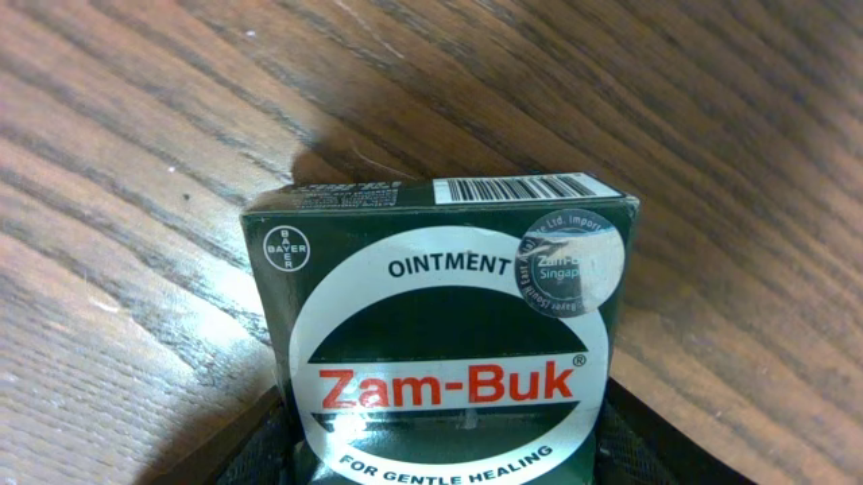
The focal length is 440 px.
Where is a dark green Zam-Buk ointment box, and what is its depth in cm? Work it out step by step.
Position in the image: (438, 283)
Edges: (270, 329), (612, 329)
Size in the image = 612 - 270 = 342 px
Real size ≈ 5.5 cm
Depth = focal length · real size / size in the image = 440 · 5.5 / 342 = 7.1 cm
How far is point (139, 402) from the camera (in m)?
0.108
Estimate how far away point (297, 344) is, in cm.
7.0
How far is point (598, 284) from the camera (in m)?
0.068
